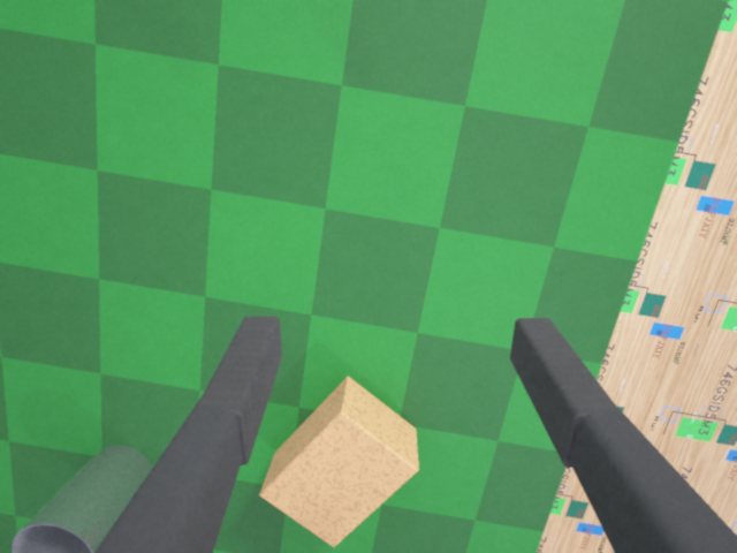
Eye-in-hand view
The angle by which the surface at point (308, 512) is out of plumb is 90°.
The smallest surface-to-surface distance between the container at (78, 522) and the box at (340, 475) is 77 mm.
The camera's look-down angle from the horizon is 73°.
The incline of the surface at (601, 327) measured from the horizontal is 0°.
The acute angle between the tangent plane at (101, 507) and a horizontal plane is 89°.
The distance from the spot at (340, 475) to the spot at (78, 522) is 130 mm.
